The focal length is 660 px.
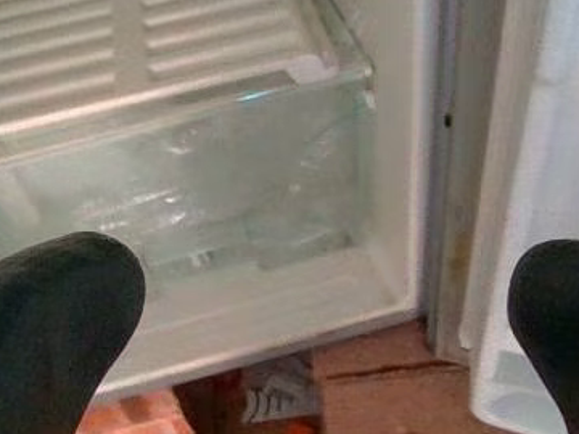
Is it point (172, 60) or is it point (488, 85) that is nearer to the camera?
point (488, 85)

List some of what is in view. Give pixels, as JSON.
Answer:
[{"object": "glass crisper drawer", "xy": [164, 190]}]

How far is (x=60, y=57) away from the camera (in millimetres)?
546

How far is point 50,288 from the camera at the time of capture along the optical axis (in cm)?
7.5

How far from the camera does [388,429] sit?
1.978 ft

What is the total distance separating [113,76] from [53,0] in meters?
0.157

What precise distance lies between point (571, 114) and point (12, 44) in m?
0.473

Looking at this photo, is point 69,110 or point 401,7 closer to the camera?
point 401,7

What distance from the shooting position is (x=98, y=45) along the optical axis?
0.549 meters

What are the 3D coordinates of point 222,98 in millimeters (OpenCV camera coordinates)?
(-53, -92, 510)

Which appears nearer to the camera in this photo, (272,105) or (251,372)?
(272,105)

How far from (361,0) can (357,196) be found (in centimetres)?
20.9

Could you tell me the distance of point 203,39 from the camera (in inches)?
21.00

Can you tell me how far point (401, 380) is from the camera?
2.061 ft

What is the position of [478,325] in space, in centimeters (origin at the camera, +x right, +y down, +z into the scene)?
(13.0, 7.6, 45.3)

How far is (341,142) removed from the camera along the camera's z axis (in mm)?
587

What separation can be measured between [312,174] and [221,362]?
0.200 metres

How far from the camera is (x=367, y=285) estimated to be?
0.651 meters
